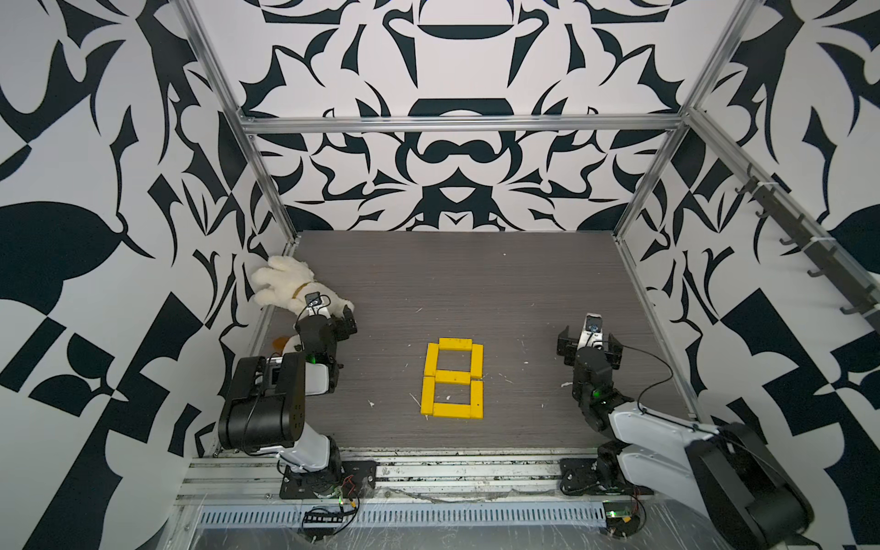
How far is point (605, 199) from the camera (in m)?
1.168
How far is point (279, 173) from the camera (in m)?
1.068
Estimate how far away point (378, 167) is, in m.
1.073
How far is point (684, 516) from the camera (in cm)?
71.7
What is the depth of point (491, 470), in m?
0.773
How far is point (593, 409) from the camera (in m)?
0.675
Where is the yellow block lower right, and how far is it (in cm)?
(476, 389), 87.7 cm
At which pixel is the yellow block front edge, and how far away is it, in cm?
(442, 410), 84.5 cm
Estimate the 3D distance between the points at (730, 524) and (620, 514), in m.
0.355
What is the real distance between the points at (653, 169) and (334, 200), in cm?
100.7
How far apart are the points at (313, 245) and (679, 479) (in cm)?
114.7
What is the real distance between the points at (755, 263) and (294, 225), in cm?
130.3
